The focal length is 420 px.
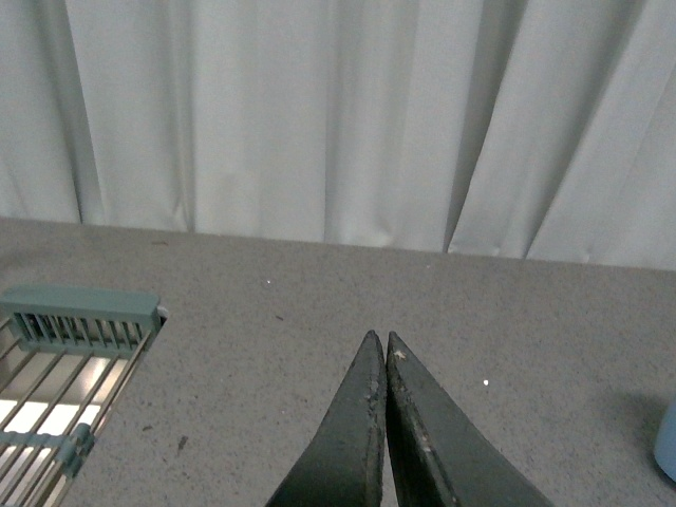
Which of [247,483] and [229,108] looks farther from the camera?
[229,108]

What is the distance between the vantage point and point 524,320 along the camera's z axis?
1.793ft

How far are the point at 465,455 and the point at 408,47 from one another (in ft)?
1.775

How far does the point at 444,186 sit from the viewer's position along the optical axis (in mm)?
605

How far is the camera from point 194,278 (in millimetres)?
577

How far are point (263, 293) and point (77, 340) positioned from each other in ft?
0.741

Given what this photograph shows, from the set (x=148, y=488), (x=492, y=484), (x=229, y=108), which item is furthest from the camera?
(x=229, y=108)

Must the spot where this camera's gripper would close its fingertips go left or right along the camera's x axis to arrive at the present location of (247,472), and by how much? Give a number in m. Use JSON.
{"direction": "left", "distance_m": 0.085}

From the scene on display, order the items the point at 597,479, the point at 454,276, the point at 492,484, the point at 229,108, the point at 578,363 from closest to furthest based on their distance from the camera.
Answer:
1. the point at 492,484
2. the point at 597,479
3. the point at 578,363
4. the point at 229,108
5. the point at 454,276

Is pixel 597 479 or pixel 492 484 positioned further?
pixel 597 479

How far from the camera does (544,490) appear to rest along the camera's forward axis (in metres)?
0.360

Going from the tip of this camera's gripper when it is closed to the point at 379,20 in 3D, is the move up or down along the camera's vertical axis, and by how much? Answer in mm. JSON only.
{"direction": "up", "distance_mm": 309}

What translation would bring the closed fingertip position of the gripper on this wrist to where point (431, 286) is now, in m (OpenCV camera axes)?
(0.123, 0.016, 0.492)

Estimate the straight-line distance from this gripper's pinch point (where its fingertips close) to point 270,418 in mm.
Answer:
333

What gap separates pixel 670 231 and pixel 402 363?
0.740 m

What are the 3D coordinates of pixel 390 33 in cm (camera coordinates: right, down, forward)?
(6.4, -27.6, 50.9)

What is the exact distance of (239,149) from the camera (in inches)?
23.66

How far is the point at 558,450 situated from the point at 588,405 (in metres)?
0.078

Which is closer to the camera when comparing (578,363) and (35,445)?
(35,445)

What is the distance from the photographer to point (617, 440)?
0.407m

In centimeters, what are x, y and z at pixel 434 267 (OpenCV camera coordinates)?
(14.6, 1.2, 63.3)

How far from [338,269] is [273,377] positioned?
0.215 metres

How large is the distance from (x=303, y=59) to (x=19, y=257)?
0.486 meters

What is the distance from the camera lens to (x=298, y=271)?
60.5cm

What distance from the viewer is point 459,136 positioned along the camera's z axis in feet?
1.852

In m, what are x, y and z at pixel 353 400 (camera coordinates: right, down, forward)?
(0.003, 0.025, 0.073)

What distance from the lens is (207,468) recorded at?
35.6 centimetres
